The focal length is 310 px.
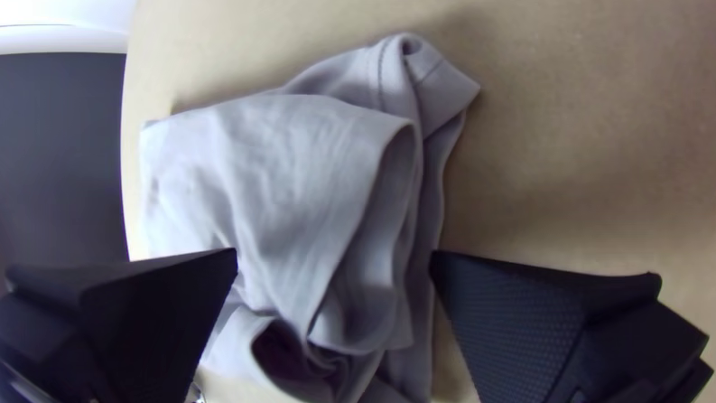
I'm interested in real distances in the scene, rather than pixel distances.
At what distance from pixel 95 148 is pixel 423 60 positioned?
1.598 metres

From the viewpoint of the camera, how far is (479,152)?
0.387 feet

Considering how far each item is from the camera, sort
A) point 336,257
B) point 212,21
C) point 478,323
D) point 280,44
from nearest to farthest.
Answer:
point 478,323, point 336,257, point 280,44, point 212,21

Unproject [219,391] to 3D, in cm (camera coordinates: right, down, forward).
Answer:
(-18.6, 27.3, 34.5)

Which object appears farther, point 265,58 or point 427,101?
point 265,58

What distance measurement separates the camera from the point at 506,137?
0.362 ft

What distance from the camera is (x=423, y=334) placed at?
129 millimetres

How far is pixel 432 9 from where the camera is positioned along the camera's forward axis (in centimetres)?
11.5

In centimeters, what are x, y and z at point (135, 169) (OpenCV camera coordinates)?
(-34.6, -4.5, 39.3)

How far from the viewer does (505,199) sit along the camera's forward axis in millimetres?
115

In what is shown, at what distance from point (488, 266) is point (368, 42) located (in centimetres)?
11.5

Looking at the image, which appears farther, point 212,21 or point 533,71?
point 212,21

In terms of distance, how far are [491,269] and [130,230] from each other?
619mm

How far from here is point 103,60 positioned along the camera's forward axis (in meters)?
0.960

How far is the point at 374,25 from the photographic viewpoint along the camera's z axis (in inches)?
5.23

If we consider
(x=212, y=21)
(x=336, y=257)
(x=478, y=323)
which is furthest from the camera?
(x=212, y=21)

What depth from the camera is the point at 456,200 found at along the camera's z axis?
127 mm

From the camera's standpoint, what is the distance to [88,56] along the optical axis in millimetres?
889

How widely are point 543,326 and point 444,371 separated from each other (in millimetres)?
103

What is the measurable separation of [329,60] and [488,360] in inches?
5.38

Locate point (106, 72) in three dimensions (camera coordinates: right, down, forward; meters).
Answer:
(-1.166, -0.583, 0.993)

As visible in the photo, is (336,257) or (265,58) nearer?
(336,257)

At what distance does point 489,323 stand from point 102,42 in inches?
49.85
